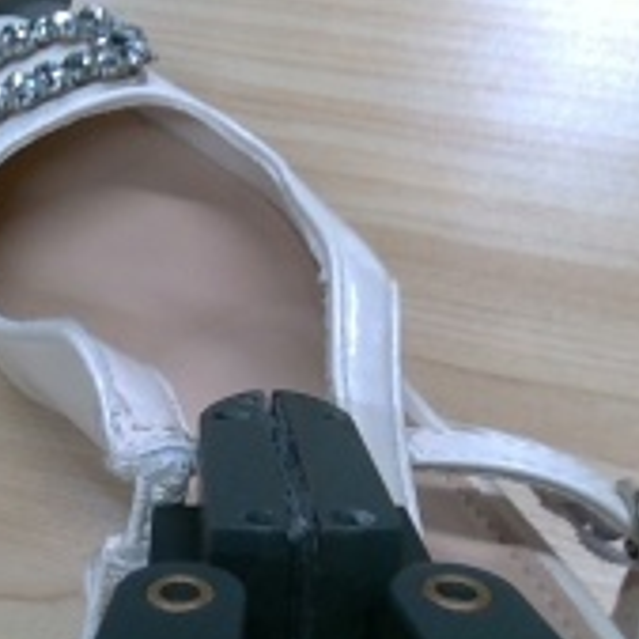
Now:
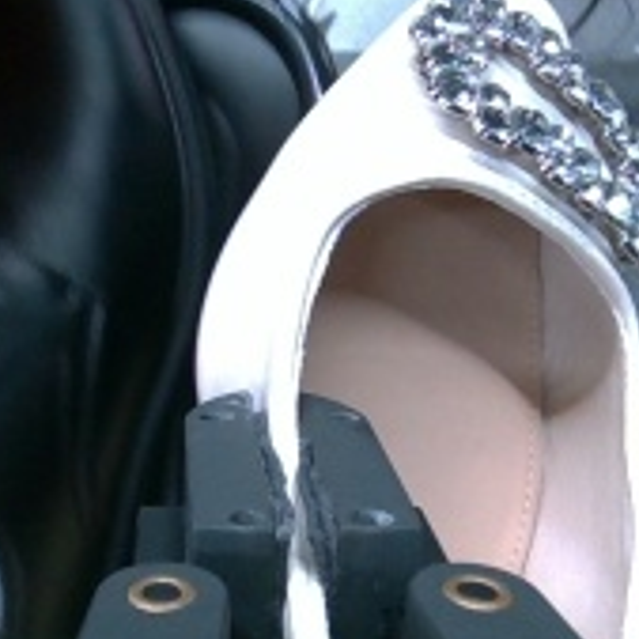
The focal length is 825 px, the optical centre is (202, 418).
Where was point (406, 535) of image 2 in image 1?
on the gripper
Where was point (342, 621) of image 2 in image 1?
moved
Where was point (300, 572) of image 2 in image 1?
moved
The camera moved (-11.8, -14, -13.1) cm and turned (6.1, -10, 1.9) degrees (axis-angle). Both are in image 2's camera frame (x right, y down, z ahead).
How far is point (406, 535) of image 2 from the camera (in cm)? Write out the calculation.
In image 1: it moves with the camera, so can't triangulate
Depth by eye ≈ 8.0 cm
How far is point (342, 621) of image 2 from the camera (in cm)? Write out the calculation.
In image 1: it moved, so can't triangulate
Depth by eye ≈ 8.1 cm
